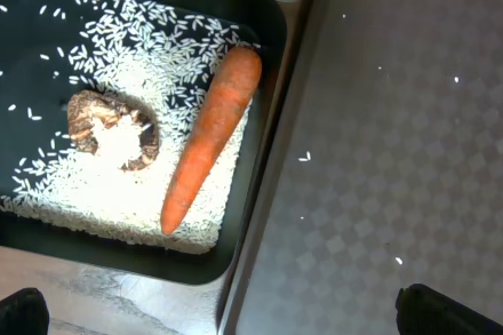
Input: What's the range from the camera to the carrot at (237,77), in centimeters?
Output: 23.1 centimeters
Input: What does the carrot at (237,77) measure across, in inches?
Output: 0.9 inches
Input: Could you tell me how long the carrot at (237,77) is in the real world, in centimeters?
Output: 13.2 centimeters
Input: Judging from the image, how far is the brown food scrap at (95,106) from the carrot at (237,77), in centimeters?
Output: 9.1 centimeters
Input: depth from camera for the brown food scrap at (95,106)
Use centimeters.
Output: 23.4 centimeters
